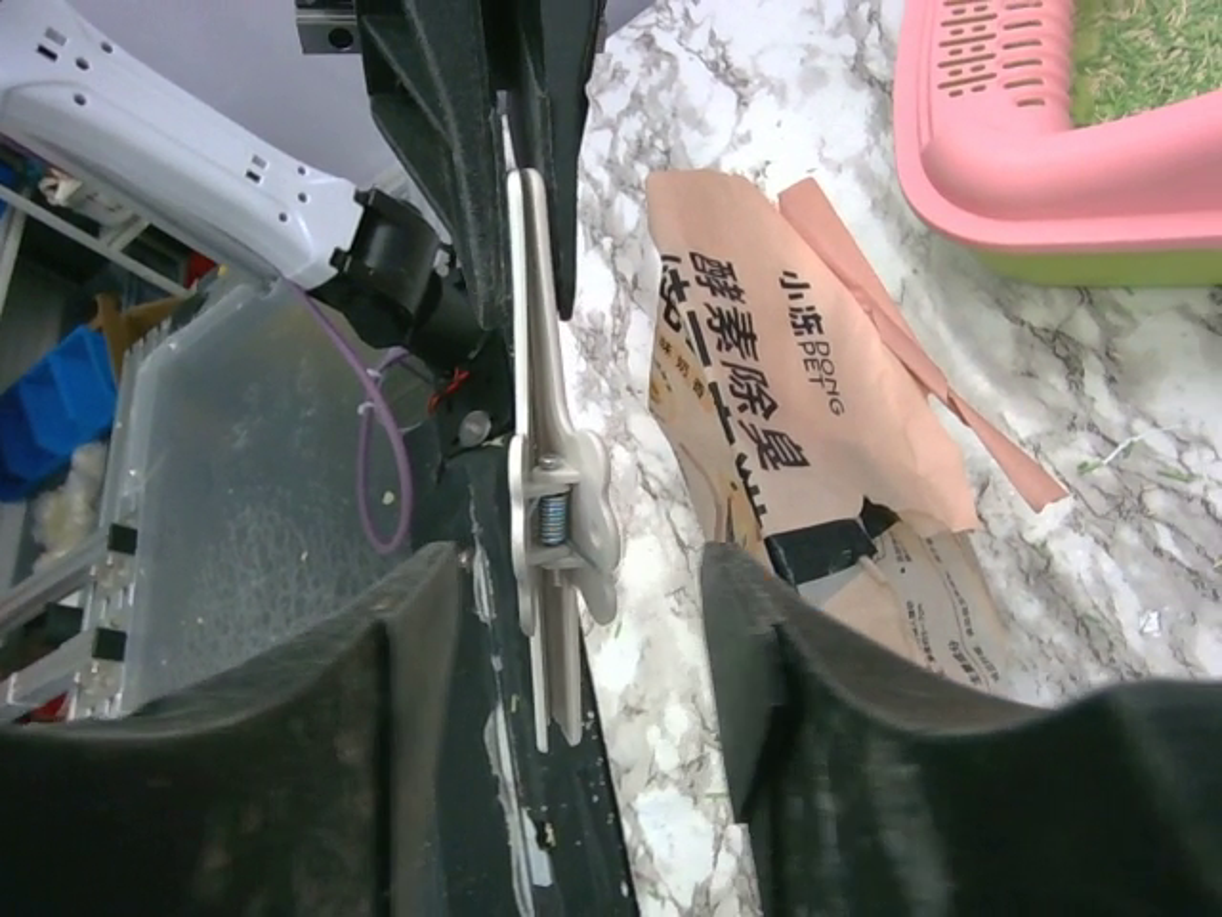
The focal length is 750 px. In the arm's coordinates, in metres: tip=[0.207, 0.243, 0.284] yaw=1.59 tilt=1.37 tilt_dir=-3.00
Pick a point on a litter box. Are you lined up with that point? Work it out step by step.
Litter box: pixel (1058, 123)
Where the gripper would land if it went straight down: (592, 560)
Offset right in the picture: about 0.135 m
Offset up in the picture: about 0.231 m
Picture right, in the arm's axes = (cos(yaw), sin(yaw)) = (cos(1.59), sin(1.59)) = (-0.019, 1.000)
Picture up, in the arm's axes = (-sin(yaw), cos(yaw)) = (-1.000, -0.019)
Move = offset right * picture right + offset up * picture up = 0.135 * (-0.019, 1.000) + 0.231 * (-1.000, -0.019) = (-0.234, 0.131) m
Goal = tip + move = (0.207, 0.243) + (-0.234, 0.131) = (-0.027, 0.374) m
Length of the move = sqrt((-0.234)^2 + 0.131^2) = 0.268 m
Lined up (within 0.02 m)? 0.268 >= 0.02, so no
